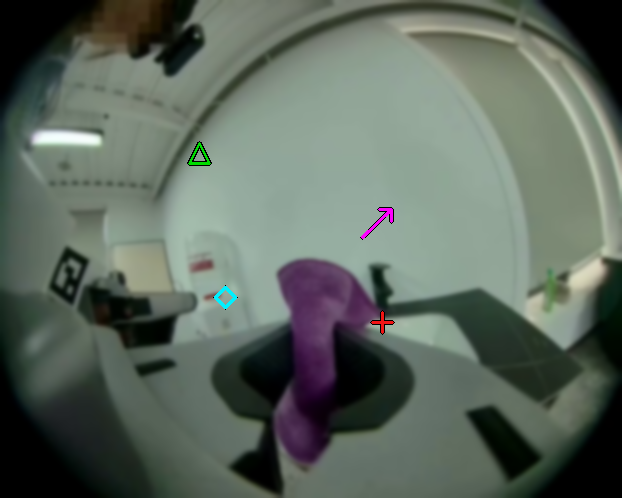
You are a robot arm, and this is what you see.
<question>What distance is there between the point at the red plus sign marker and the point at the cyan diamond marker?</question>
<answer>Best guess: 37.3 inches.</answer>
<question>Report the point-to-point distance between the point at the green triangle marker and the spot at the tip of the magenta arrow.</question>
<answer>That's roughly 73.9 inches.</answer>
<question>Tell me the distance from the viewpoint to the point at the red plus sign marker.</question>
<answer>20.0 inches.</answer>
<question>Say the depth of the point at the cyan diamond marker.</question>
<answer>Somewhere near 35.1 inches.</answer>
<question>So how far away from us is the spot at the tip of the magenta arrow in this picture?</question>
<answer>The depth is 20.7 inches.</answer>
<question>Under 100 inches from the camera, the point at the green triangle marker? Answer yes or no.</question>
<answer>Yes</answer>
